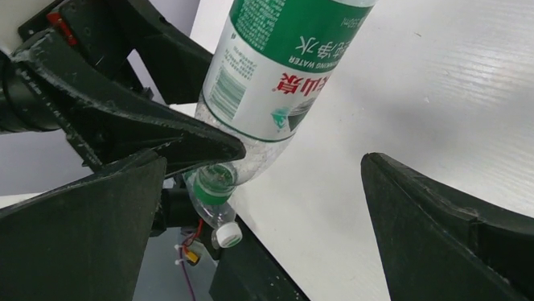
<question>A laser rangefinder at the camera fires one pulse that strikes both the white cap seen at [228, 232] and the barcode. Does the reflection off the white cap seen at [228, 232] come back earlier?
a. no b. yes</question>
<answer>a</answer>
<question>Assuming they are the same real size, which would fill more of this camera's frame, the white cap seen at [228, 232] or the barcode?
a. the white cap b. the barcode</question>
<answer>b</answer>
